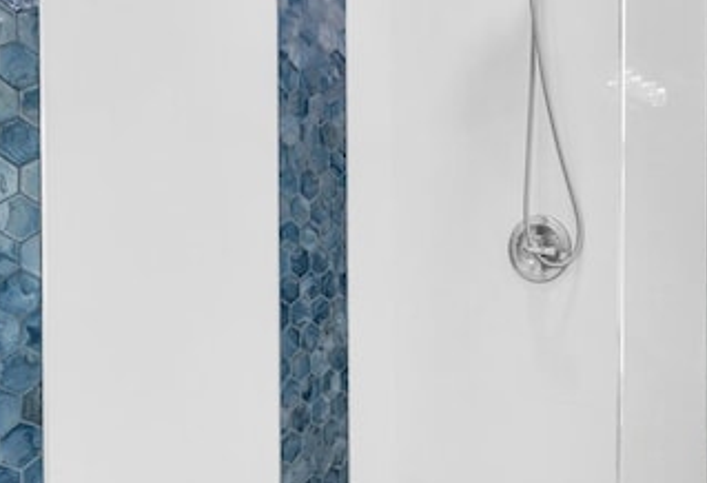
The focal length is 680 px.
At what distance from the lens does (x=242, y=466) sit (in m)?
1.43

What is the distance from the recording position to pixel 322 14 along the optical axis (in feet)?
5.33

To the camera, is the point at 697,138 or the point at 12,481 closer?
the point at 697,138

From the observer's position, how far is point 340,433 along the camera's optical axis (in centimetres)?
167

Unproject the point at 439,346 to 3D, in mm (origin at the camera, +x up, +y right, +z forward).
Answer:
(-272, 225, 1748)

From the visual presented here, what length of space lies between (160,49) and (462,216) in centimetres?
82

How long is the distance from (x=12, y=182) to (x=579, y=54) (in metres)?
1.15

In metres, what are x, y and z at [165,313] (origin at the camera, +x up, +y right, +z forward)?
(-0.14, -0.35, 1.28)

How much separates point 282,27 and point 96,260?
68 cm

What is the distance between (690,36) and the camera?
46 cm

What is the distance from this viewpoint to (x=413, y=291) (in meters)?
1.81

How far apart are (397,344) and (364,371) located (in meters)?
0.14

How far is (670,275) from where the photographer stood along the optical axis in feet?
1.53

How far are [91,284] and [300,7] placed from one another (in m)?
0.80

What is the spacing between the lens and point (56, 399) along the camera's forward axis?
3.66 feet

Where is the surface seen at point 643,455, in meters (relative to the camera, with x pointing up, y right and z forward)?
(-0.14, 0.19, 0.45)

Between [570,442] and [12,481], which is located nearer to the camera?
[12,481]

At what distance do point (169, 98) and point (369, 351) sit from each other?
0.83m

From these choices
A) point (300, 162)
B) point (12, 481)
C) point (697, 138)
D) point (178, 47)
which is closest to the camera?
point (697, 138)

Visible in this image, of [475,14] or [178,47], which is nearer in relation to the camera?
[178,47]

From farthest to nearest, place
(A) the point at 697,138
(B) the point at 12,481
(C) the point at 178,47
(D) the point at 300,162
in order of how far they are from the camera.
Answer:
(D) the point at 300,162 → (C) the point at 178,47 → (B) the point at 12,481 → (A) the point at 697,138

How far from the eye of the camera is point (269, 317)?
4.88 feet

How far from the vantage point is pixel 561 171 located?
4.91 feet
